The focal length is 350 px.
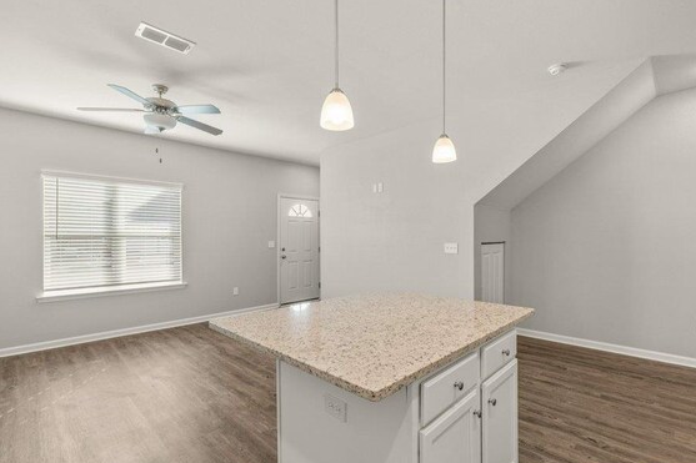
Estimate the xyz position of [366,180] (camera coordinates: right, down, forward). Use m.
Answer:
(0.26, -0.68, 4.69)

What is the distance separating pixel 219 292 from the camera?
5.53 meters

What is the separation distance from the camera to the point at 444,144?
7.23 ft

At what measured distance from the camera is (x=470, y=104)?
141 inches

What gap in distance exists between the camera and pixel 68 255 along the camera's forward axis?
14.0ft

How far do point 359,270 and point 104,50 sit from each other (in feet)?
11.2

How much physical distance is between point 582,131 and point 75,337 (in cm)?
604

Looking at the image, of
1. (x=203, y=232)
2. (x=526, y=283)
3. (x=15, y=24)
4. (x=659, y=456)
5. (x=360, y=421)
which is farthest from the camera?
(x=203, y=232)

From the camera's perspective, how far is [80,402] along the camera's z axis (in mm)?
2777

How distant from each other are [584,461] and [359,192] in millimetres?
3617

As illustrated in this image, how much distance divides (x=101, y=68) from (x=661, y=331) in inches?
224

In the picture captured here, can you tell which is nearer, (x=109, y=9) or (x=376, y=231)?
(x=109, y=9)

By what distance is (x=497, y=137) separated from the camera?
3.46 m

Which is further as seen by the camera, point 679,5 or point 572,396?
point 572,396

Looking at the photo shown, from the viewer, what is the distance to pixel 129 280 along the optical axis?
472cm

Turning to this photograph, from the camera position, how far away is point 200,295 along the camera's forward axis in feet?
17.4

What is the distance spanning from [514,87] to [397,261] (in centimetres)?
220

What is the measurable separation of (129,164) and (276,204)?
7.44 feet

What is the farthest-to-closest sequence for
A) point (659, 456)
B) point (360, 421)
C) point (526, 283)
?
point (526, 283) → point (659, 456) → point (360, 421)

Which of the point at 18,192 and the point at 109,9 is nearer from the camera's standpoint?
the point at 109,9

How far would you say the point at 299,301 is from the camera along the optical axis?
658 centimetres

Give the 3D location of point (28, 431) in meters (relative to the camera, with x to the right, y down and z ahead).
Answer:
(-2.15, 1.35, 2.36)

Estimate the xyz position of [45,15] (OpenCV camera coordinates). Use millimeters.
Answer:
(-1880, -1343, 2282)
